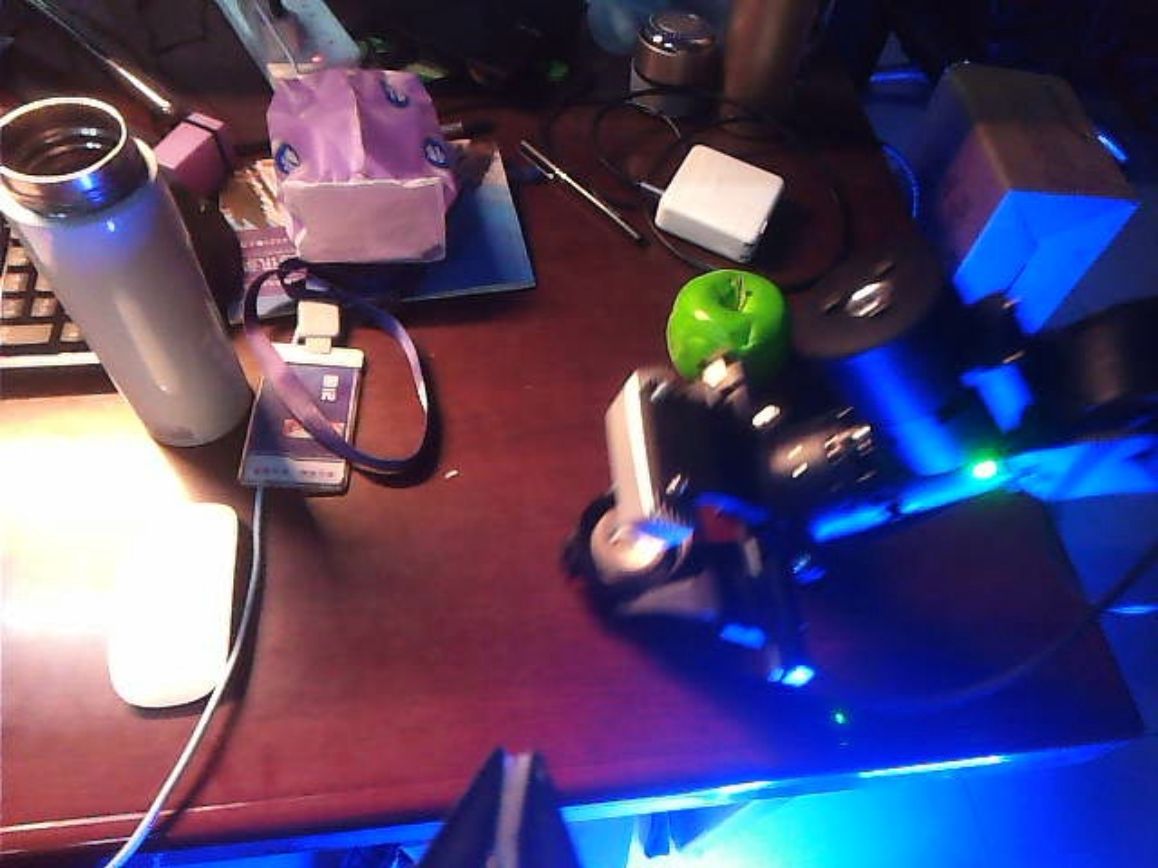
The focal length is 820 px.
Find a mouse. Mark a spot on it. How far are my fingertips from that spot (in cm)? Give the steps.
Where the fingertips would meet: at (514, 765), depth: about 9.5 cm
Mouse: at (174, 606), depth: about 43.6 cm
Forward = object depth - fingertip depth = 43.6 - 9.5 = 34.1 cm
Right of the fingertips: about -21.3 cm
Down from the fingertips: about 5.2 cm
Total distance = sqrt(forward^2 + right^2 + down^2) = sqrt(34.1^2 + (-21.3)^2 + 5.2^2) = 40.5 cm
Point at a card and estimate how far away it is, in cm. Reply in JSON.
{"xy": [306, 424], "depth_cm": 50.6}
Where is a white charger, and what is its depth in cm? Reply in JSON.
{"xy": [717, 201], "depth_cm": 62.2}
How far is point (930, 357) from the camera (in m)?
0.300
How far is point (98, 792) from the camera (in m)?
0.395
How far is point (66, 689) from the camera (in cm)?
41.9
